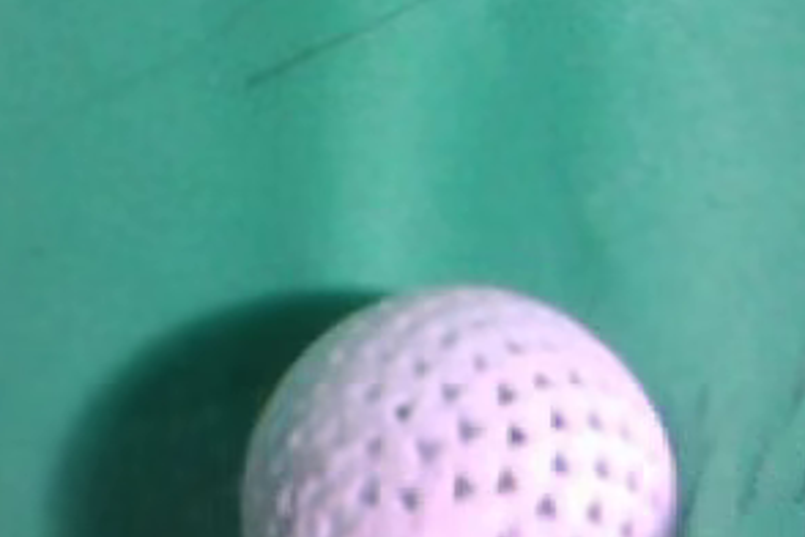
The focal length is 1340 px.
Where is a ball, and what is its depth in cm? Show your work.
Location: (461, 513)
Endpoints: (242, 517), (677, 517)
Size in pixels = 677 − 242 = 435 px
True size ≈ 3.9 cm
Distance from the camera = focal length × true size / size in pixels = 1340 × 3.9 / 435 = 12.0 cm
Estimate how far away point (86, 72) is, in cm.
14.8
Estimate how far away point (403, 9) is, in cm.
14.9
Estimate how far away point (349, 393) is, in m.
0.118
